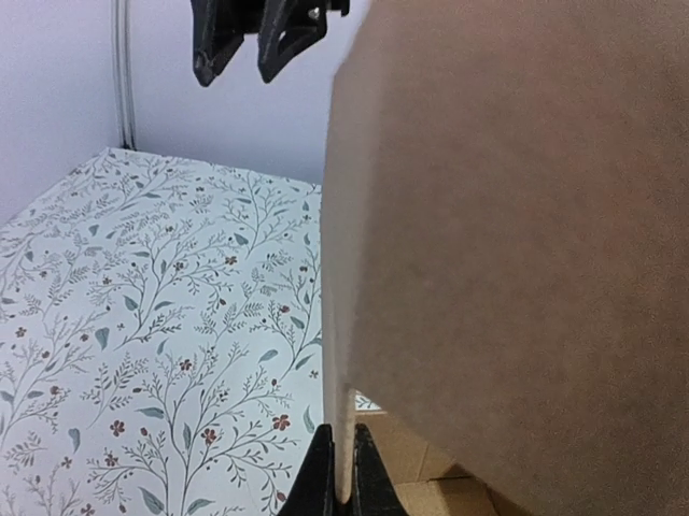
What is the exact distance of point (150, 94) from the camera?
707mm

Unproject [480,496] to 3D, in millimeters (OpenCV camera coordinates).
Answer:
(90, 158, 190)

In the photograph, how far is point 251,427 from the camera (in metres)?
0.327

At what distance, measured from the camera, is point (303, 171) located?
0.763 metres

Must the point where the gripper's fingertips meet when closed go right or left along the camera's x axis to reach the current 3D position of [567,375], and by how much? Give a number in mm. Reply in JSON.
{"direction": "right", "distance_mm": 26}

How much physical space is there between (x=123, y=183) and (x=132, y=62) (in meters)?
0.307

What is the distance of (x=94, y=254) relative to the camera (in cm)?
46.1

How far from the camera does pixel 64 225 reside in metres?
0.495

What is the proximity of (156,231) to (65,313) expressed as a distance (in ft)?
0.651

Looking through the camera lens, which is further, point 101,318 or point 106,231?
point 106,231

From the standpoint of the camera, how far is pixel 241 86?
670mm

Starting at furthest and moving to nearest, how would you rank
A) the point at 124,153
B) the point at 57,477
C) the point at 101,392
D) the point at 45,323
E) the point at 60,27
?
the point at 124,153 > the point at 60,27 > the point at 45,323 > the point at 101,392 > the point at 57,477

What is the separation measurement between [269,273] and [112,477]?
0.329 meters

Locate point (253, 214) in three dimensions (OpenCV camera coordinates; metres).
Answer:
(-0.147, -0.063, 0.600)

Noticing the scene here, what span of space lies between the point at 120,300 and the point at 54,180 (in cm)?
39.8

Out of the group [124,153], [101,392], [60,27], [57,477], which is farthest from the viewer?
[124,153]

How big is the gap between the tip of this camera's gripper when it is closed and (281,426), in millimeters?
278

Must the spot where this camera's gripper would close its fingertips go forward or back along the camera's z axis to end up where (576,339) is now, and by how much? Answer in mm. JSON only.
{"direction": "back", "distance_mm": 58}

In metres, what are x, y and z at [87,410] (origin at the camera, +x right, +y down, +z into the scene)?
(-0.263, 0.164, 0.293)

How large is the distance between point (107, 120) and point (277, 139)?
16.34 inches

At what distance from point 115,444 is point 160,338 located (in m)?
0.139

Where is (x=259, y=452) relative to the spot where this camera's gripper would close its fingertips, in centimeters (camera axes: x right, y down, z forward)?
(-7.8, 13.8, 21.6)

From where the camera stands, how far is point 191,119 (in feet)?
2.401

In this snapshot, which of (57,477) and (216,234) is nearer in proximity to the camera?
(57,477)

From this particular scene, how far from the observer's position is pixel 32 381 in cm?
29.4

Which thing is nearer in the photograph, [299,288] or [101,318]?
[101,318]

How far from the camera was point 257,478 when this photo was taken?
0.943ft
